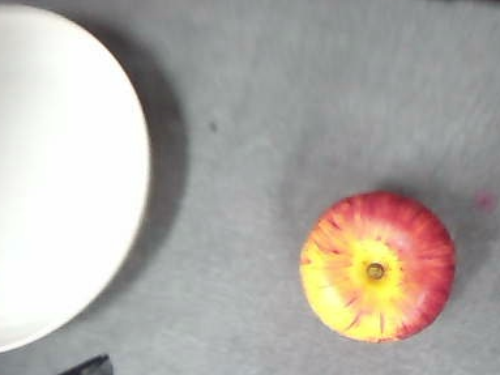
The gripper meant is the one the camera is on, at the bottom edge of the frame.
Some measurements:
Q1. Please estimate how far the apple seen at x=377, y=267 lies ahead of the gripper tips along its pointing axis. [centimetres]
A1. 12.0 cm

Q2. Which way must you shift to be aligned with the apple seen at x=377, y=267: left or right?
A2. right

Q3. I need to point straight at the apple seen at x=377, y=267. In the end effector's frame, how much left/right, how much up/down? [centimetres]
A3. right 2.2 cm / down 2.3 cm

